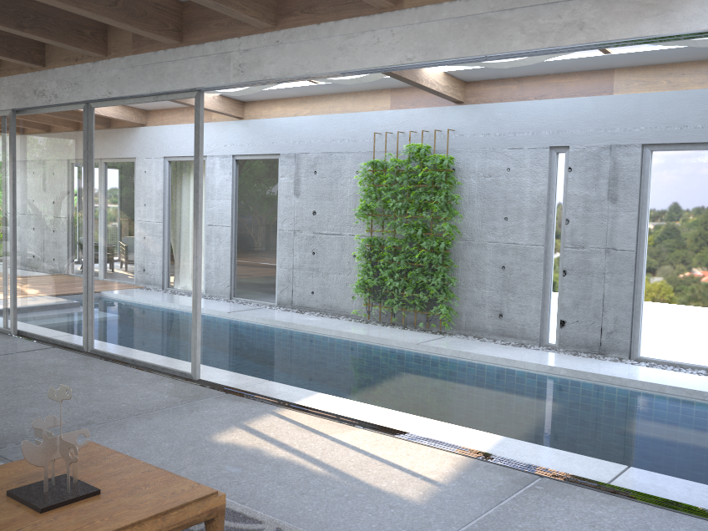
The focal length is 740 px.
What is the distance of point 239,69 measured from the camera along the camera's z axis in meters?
6.30

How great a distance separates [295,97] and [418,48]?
266 inches

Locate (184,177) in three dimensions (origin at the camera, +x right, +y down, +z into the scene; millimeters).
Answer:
(-1621, -840, 7025)

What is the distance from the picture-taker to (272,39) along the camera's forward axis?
6025 millimetres

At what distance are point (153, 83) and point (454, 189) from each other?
435 cm

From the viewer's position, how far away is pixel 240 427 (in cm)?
566

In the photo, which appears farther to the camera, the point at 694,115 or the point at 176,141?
the point at 694,115

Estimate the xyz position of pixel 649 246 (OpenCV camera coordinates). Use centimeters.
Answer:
(337, -21, 853)

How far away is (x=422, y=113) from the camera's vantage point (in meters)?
10.2

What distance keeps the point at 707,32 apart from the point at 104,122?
5860mm

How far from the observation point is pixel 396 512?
4194 mm

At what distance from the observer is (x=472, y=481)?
4.71 metres

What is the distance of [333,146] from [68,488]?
27.4 ft

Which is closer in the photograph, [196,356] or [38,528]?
[38,528]

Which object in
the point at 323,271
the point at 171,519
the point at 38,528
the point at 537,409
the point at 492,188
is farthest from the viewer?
the point at 323,271

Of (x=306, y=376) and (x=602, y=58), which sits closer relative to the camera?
(x=306, y=376)

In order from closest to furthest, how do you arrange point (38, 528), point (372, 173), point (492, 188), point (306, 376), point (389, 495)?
1. point (38, 528)
2. point (389, 495)
3. point (306, 376)
4. point (492, 188)
5. point (372, 173)

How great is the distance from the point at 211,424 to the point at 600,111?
5841 millimetres

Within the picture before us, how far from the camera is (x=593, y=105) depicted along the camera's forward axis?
876 centimetres

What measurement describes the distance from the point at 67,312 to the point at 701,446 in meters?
6.56

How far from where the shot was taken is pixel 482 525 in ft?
13.3

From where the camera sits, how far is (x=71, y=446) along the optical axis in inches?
131

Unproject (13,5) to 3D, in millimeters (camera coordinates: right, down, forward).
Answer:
(-3074, -2350, 6615)
